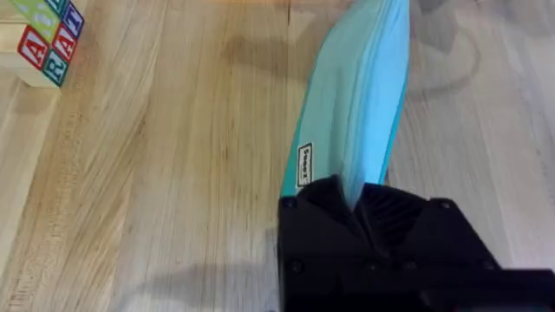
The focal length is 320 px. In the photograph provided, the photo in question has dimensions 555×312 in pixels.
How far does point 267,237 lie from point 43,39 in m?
0.273

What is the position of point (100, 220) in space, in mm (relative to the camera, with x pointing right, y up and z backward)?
(-149, -52, -270)

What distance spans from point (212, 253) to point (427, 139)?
0.217 metres

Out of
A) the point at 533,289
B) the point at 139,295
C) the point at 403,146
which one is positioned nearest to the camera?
the point at 533,289

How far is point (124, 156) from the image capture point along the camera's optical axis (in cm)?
29.1

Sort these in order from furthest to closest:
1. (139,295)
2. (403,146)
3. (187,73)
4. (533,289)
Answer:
(187,73), (403,146), (139,295), (533,289)

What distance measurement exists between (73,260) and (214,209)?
12.1 centimetres

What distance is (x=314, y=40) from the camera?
33.4 cm

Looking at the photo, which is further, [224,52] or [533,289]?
[224,52]

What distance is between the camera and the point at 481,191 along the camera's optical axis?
27.4 centimetres

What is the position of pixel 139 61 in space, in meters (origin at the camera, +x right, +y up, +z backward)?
(-0.141, 0.101, -0.328)

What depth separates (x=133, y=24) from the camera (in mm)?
346

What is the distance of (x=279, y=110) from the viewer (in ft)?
1.000

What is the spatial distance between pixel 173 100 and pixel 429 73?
0.841 ft

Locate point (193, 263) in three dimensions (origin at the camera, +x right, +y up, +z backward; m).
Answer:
(-0.066, -0.084, -0.256)

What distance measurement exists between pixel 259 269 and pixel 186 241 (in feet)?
0.214

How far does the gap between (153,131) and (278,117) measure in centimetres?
12.0

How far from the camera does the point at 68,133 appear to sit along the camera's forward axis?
300mm

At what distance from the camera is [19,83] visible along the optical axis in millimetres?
321

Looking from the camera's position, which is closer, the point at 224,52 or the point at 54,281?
the point at 54,281

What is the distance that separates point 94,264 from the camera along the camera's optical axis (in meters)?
0.257

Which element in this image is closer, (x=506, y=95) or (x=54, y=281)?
(x=54, y=281)

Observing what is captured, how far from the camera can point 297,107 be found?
30.5cm
